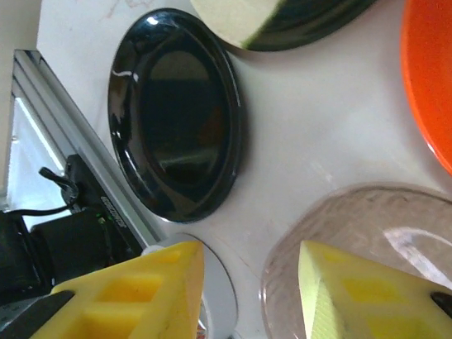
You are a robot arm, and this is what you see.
If this photo were flipped horizontally, which side would the smoky plate at 397,241 be on, left or right?
left
If the smoky plate at 397,241 were slid sideways to the nearer side edge of the photo, which edge would it reach, right or left?
right
